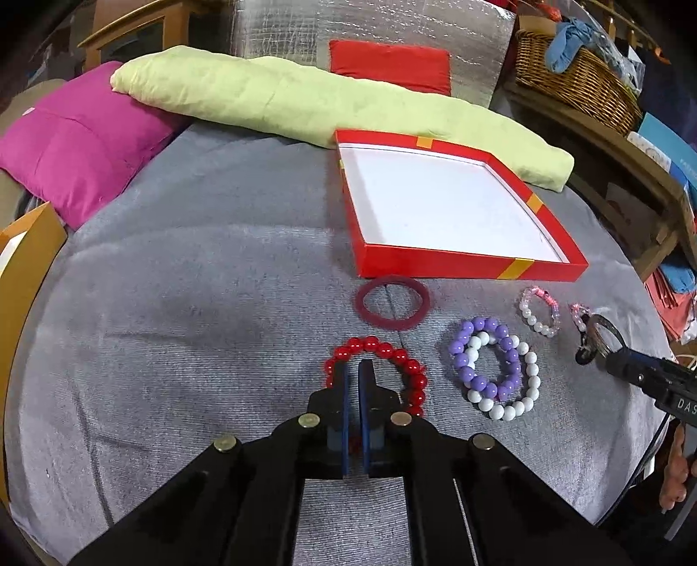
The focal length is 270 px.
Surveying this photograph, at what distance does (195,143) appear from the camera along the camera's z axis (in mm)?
310

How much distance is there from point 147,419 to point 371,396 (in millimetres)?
124

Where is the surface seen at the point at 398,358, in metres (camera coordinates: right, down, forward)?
(0.029, 0.034, 0.146)

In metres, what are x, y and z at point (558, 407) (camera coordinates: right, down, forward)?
(0.151, 0.078, 0.135)

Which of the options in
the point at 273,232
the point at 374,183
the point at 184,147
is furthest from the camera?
the point at 184,147

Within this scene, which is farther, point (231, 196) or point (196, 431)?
point (231, 196)

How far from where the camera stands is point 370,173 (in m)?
0.292

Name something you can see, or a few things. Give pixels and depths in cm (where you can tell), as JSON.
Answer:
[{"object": "pink-and-pearl bracelet", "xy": [538, 311]}, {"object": "maroon ring bangle", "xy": [392, 300]}, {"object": "grey cloth", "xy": [196, 314], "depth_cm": 15.2}, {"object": "shallow box", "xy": [453, 265], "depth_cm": 18.6}, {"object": "red bead bracelet", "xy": [392, 353]}]

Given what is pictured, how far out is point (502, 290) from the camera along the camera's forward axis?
0.652ft

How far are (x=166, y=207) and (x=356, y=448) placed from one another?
276 millimetres

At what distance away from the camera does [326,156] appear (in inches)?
12.63

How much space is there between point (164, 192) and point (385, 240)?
253mm

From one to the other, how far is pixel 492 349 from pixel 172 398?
202 millimetres

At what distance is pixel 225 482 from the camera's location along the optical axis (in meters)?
0.049

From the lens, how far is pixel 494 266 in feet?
0.621

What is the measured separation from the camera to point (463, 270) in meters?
0.192

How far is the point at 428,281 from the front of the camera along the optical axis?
0.638 feet

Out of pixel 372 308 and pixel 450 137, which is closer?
pixel 372 308
